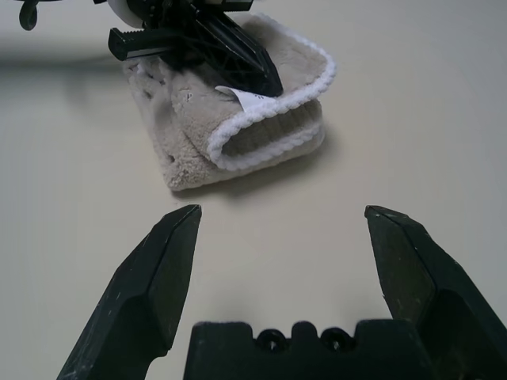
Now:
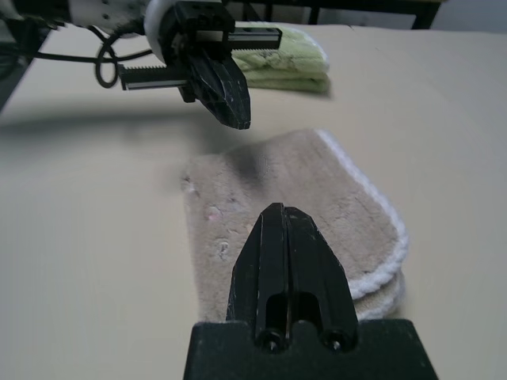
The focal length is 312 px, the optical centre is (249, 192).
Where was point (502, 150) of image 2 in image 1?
[409, 35]
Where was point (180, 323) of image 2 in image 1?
[144, 168]
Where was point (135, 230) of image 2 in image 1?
[88, 107]
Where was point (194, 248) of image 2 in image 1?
[147, 117]
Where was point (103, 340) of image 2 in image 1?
[80, 184]
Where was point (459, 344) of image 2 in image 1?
[365, 166]
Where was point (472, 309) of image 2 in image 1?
[376, 144]
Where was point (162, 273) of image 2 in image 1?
[122, 136]
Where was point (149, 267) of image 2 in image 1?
[108, 133]
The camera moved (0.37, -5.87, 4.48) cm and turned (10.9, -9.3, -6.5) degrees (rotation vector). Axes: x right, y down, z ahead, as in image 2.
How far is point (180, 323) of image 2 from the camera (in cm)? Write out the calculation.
Same point in image 1: (144, 168)
Lens distortion: small
Corrected for the turn = (144, 168) rotated by (-10.9, 9.3, 6.5) degrees = (198, 219)
Disparity in y = 219 − 323 = -104 px
Pixels from centre = 219 − 192 = 27 px
Depth = (focal length × move down − pixels from centre × move ahead) ÷ disparity = (312 × (-5.87) − 27 × 4.48) ÷ (-104) = (-1831.44 − 120.96) ÷ (-104) = -1952.4 ÷ (-104) = 18.8 cm
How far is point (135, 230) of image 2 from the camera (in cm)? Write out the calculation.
Same point in image 1: (88, 107)
Lens distortion: small
Corrected for the turn = (88, 107) rotated by (-10.9, 9.3, 6.5) degrees = (158, 159)
Disparity in y = 159 − 230 = -71 px
Pixels from centre = 159 − 192 = -33 px
Depth = (focal length × move down − pixels from centre × move ahead) ÷ disparity = (312 × (-5.87) − (-33) × 4.48) ÷ (-71) = (-1831.44 − (-147.84)) ÷ (-71) = -1683.6 ÷ (-71) = 23.7 cm
